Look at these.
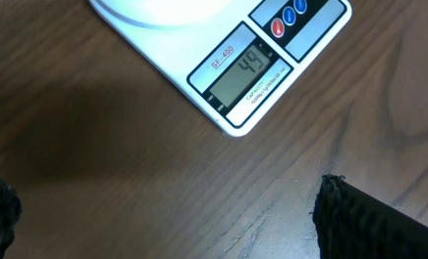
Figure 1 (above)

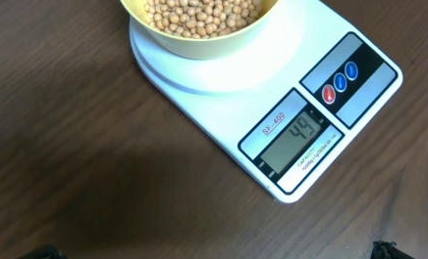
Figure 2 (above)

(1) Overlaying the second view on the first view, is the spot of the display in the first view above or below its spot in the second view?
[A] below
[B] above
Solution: [B] above
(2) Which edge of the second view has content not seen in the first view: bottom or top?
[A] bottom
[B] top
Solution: [B] top
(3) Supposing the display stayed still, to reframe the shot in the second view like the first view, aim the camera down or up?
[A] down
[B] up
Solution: [A] down
